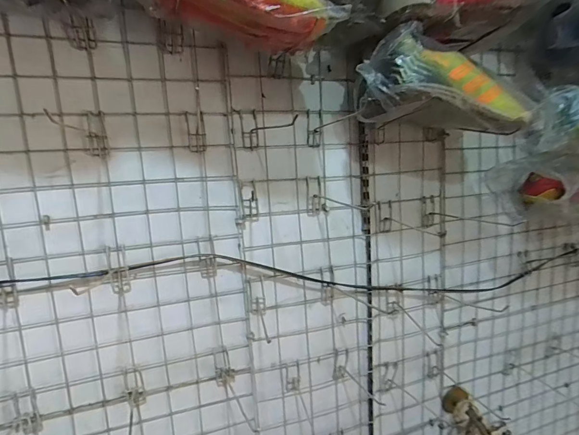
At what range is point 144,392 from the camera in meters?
0.583

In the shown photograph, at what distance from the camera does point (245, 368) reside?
25.06 inches

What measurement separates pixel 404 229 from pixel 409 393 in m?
0.371

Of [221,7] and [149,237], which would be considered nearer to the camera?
[221,7]

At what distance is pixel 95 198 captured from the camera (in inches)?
20.76

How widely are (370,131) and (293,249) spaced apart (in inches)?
10.74

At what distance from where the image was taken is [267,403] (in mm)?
659

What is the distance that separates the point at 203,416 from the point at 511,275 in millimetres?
743

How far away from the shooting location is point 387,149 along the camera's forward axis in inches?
27.98

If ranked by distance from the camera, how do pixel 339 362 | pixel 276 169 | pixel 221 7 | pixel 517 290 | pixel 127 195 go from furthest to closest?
pixel 517 290
pixel 339 362
pixel 276 169
pixel 127 195
pixel 221 7

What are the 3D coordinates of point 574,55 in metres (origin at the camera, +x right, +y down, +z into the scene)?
(0.616, -0.350, 0.734)

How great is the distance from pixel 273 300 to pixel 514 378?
2.249 feet

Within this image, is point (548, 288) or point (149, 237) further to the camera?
point (548, 288)

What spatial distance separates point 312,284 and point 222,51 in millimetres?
442

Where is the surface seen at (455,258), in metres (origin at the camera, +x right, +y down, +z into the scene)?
(0.372, 0.091, 0.763)

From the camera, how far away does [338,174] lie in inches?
25.57

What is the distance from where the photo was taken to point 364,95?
543 mm

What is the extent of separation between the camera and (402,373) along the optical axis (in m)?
0.748

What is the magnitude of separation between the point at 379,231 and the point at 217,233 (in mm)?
325

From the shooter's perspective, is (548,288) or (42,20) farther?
(548,288)

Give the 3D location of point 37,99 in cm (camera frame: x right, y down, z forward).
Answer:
(-36.3, -17.0, 48.9)

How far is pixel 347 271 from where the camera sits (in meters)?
0.680

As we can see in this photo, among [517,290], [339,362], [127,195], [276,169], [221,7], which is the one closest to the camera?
[221,7]
